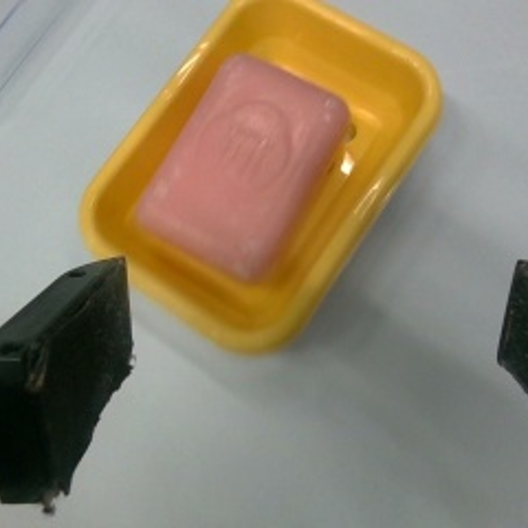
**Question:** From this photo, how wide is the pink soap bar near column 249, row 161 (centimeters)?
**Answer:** around 5.2 cm

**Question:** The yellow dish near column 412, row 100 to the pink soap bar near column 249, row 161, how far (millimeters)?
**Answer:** around 67 mm

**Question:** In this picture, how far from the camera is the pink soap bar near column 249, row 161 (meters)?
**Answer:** around 0.164 m

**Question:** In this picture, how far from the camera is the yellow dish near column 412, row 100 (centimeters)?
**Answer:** around 17.8 cm

